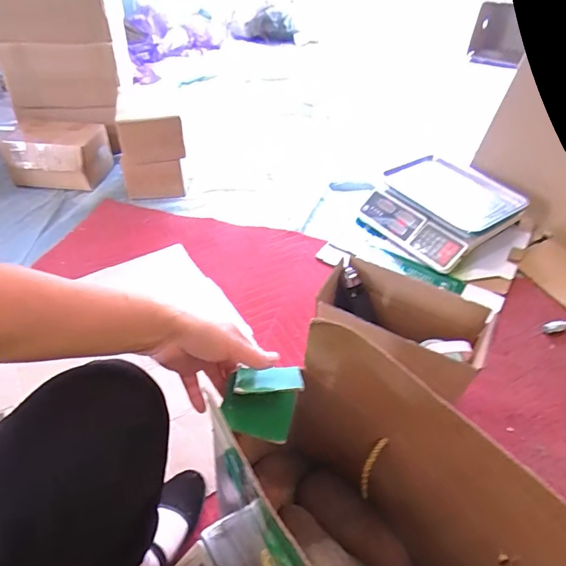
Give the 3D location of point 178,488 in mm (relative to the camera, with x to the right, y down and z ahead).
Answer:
(-172, 337, 711)

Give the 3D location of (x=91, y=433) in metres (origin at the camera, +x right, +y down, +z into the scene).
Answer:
(-0.184, 0.145, 0.416)

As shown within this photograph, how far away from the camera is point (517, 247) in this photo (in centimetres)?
118.8

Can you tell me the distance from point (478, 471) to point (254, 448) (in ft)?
0.995

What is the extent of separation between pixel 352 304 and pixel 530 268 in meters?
0.602

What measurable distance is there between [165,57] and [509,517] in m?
2.642

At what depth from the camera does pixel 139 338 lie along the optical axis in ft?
1.210

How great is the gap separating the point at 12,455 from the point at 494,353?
897 mm

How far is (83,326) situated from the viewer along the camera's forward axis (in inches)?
13.19

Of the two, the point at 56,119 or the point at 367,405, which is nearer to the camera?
the point at 367,405

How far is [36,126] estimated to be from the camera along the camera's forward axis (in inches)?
56.52

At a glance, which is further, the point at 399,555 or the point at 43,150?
the point at 43,150

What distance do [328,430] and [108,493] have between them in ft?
0.862

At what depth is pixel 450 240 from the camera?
1.120 metres

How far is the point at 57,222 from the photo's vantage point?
4.299ft

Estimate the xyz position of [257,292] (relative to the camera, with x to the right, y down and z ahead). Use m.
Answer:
(-0.062, 0.022, 1.055)

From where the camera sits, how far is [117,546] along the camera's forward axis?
43.6 cm

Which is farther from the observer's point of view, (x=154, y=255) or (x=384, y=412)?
(x=154, y=255)

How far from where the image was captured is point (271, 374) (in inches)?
17.41

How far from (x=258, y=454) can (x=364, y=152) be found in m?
1.583

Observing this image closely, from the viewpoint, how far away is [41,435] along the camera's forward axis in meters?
0.397

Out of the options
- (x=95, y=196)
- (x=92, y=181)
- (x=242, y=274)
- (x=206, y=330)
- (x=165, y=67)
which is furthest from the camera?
(x=165, y=67)

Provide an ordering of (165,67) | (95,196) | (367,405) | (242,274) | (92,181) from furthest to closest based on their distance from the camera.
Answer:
(165,67)
(92,181)
(95,196)
(242,274)
(367,405)
